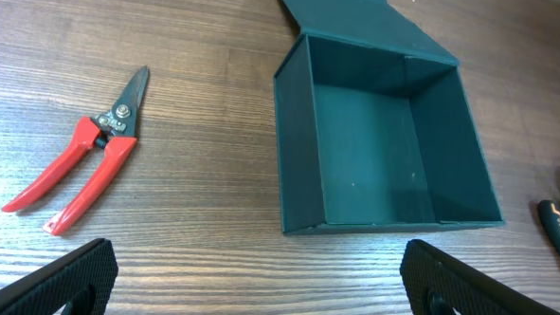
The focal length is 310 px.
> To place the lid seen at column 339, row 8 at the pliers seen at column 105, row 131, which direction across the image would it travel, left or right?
left
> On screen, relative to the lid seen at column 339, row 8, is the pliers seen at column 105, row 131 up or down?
down
